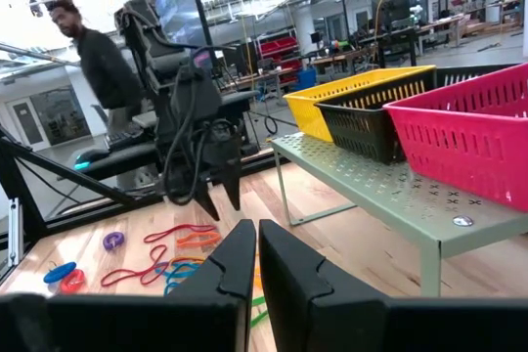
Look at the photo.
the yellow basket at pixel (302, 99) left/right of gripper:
right
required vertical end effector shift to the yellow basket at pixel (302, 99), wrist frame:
up 1 centimeter
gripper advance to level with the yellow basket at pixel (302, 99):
30 centimeters
